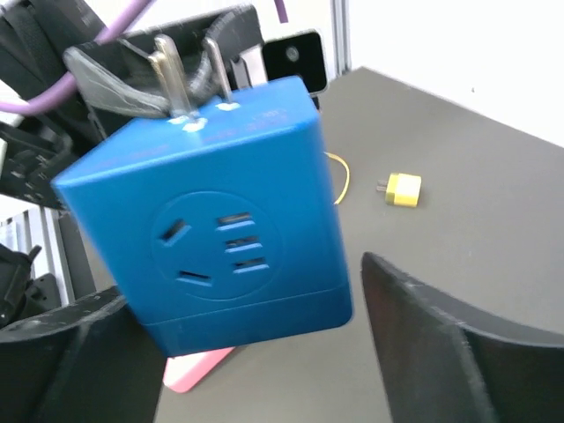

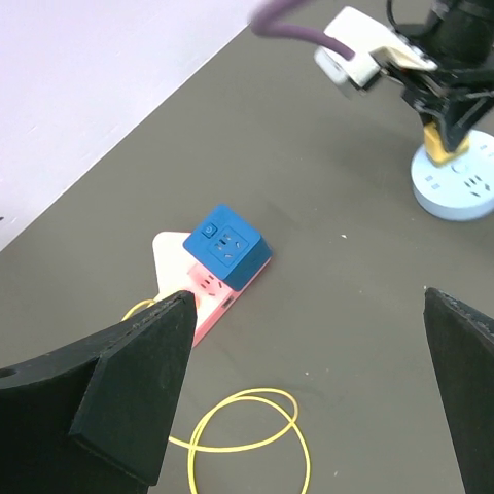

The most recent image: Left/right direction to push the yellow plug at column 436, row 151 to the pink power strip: left.
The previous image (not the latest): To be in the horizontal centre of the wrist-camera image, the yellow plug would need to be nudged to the left.
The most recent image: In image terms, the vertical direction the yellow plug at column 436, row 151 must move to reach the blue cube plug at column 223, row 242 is down.
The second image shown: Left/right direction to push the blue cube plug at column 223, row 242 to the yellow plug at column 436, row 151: right.
